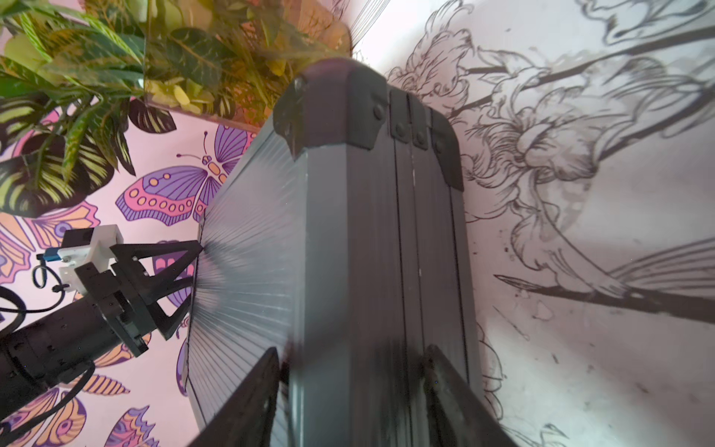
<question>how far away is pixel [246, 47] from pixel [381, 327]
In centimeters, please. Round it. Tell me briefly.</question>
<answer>Taking depth into account, pixel [381, 327] and pixel [246, 47] are 25 cm apart.</answer>
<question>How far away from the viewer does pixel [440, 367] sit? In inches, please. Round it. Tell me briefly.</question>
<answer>In camera coordinates, pixel [440, 367] has a depth of 3 in.</answer>
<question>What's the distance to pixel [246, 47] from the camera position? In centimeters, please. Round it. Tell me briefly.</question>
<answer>Pixel [246, 47] sits 22 cm from the camera.</answer>
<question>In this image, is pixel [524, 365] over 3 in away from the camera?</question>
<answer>yes</answer>
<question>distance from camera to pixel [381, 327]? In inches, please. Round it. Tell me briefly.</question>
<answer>The depth of pixel [381, 327] is 3 in.</answer>
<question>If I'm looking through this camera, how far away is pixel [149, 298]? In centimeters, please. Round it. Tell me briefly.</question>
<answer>Looking through the camera, pixel [149, 298] is about 26 cm away.</answer>
